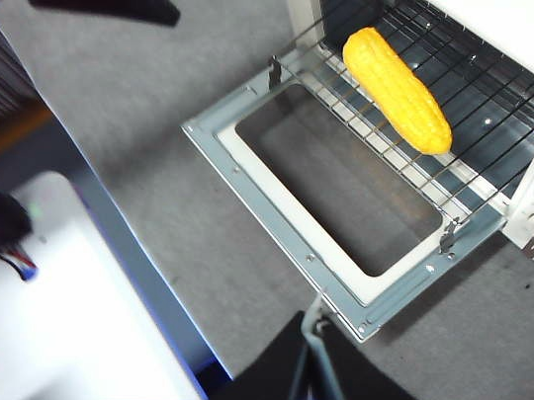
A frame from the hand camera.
> If you read the photo like a line of Hebrew text, does the oven at (374, 216) come before or after the middle? Return JSON.
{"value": "before"}
> The oven at (374, 216) would fall on which page of a book spread, right or left, if the image is printed mirrored? Return JSON.
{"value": "left"}
> Which direction, left or right, would you tug the corn at (406, 103) to get it nearer the middle of the image? Return JSON.
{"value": "left"}
> To move the corn at (406, 103) farther from the middle of the picture, which way would it have to go, right or left? Return JSON.
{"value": "right"}
